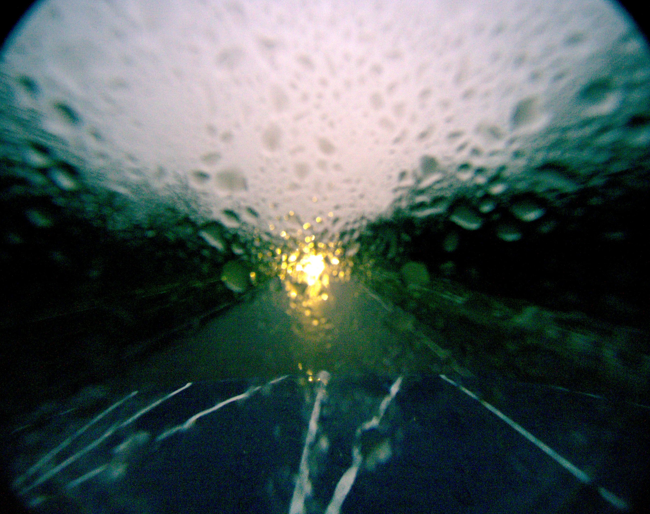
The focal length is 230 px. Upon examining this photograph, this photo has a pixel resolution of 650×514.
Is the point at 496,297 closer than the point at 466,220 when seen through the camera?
Yes

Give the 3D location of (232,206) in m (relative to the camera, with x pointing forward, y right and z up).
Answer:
(38.45, -15.79, 8.85)

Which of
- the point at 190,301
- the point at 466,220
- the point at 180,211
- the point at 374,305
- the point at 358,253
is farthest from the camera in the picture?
the point at 358,253

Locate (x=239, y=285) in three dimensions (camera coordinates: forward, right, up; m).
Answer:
(12.01, -4.55, -1.34)

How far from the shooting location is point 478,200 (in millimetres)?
13934

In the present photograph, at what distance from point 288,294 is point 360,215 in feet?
122

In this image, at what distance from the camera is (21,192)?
8.59m

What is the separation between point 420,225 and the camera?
2230 centimetres

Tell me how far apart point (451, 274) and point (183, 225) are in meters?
24.8

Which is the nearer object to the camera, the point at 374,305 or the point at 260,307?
the point at 374,305

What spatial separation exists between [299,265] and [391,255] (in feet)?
48.8

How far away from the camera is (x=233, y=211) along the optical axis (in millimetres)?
38411

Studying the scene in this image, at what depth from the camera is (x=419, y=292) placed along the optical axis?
9793 millimetres

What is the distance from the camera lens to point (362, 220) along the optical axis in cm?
4481

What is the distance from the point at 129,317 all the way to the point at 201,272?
62.5 ft

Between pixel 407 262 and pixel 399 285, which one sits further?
pixel 407 262

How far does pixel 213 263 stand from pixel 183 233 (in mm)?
4805

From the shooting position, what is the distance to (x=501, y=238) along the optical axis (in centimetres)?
1302

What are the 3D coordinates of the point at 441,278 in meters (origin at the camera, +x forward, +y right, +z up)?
(16.08, 8.09, -1.32)

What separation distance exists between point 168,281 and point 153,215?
12.9m

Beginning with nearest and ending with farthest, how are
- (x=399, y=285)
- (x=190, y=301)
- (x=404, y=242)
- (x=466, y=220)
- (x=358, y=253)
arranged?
1. (x=190, y=301)
2. (x=399, y=285)
3. (x=466, y=220)
4. (x=404, y=242)
5. (x=358, y=253)

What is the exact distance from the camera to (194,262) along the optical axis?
25.4 meters

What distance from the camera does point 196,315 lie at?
675cm
